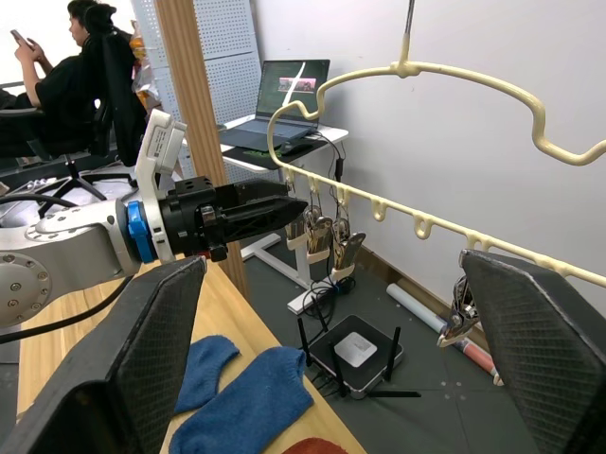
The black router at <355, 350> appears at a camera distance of 1.086 m.
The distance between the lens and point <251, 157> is 1.207 m.
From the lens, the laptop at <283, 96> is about 1.398 m away.
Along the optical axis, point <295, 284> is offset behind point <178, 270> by 1.336 m.
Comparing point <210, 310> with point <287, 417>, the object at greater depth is point <210, 310>.
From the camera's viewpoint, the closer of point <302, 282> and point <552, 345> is point <552, 345>.
